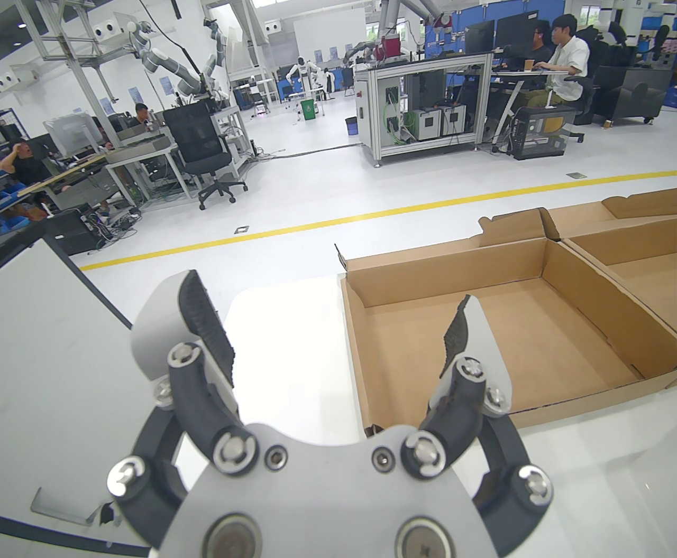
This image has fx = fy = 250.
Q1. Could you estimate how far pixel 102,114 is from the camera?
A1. Around 3.23 metres

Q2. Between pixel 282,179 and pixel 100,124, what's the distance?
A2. Around 2.98 metres

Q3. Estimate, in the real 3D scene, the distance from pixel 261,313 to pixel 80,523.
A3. Around 0.45 metres

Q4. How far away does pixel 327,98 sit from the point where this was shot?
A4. Around 5.95 metres

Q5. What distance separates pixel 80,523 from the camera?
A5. Around 0.34 metres

